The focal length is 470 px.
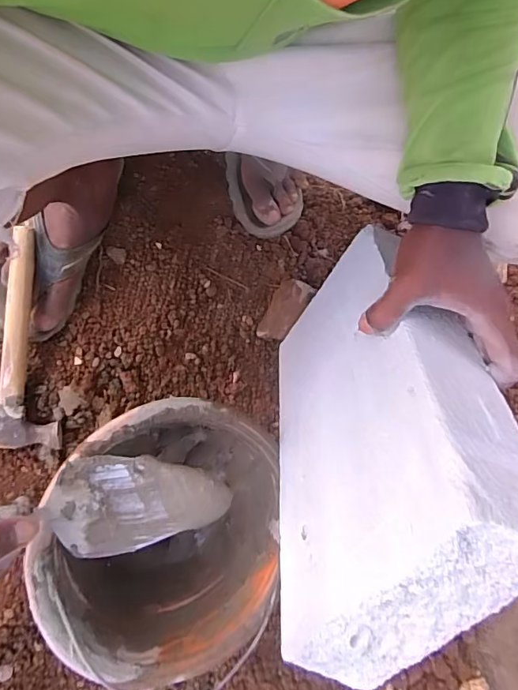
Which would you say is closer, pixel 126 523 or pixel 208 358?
pixel 126 523

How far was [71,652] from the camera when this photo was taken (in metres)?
0.422

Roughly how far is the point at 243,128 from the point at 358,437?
26.9 centimetres

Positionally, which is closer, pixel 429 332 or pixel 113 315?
pixel 429 332

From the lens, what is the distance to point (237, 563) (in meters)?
0.539

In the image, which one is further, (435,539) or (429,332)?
(429,332)

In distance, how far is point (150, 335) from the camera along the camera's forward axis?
0.605 meters

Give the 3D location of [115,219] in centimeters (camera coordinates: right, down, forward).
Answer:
(-18.7, -16.5, 59.2)

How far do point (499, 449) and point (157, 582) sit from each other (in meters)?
0.411

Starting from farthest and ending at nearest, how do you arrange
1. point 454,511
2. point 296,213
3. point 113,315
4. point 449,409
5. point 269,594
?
1. point 296,213
2. point 113,315
3. point 269,594
4. point 449,409
5. point 454,511

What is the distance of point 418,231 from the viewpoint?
37.4 cm

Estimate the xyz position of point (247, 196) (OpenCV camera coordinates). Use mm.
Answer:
(-18, -215, 665)

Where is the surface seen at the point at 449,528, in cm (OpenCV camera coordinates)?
(9.8, 9.4, 26.4)

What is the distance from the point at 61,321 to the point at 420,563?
467mm

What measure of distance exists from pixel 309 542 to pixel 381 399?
0.416 ft

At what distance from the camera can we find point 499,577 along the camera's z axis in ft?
0.922

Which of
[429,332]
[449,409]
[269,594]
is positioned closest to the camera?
[449,409]

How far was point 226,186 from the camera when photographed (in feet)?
2.165

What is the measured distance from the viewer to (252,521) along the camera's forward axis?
55.3cm

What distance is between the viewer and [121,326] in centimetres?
59.6

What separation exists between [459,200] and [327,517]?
10.23 inches

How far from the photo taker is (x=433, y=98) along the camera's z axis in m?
0.348

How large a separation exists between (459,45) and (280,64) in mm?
130
